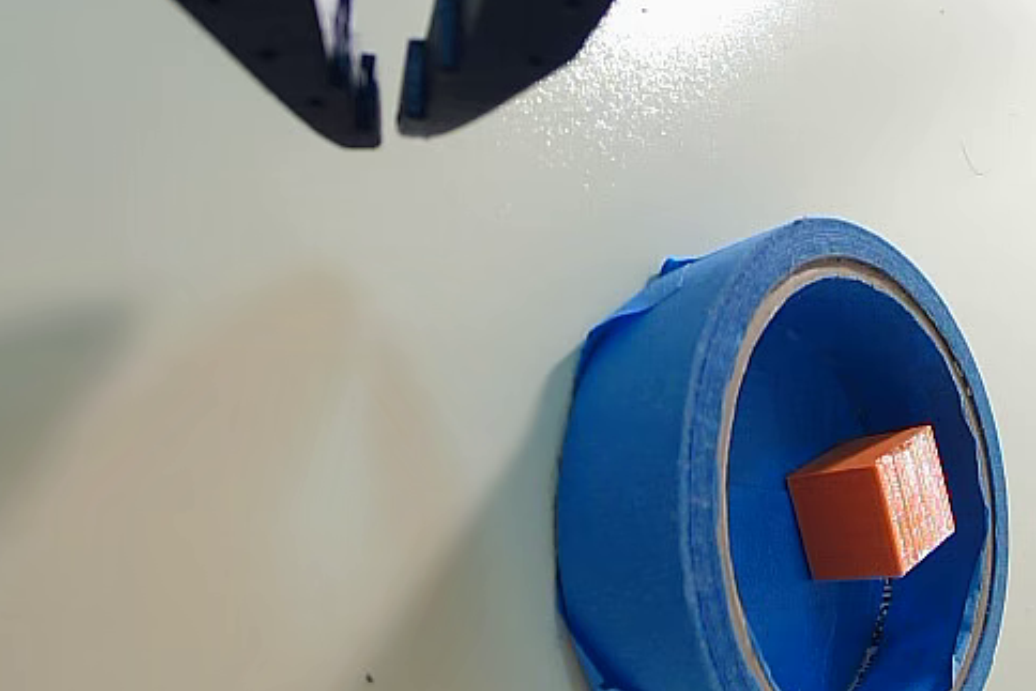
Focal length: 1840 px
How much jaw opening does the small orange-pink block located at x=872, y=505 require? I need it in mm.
The small orange-pink block located at x=872, y=505: about 15 millimeters.
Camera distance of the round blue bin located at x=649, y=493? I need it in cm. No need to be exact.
About 16 centimeters.
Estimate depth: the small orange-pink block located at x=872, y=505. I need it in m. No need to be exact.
Maybe 0.18 meters.
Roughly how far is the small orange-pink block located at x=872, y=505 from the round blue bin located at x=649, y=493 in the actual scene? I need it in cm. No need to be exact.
I'd say 3 centimeters.
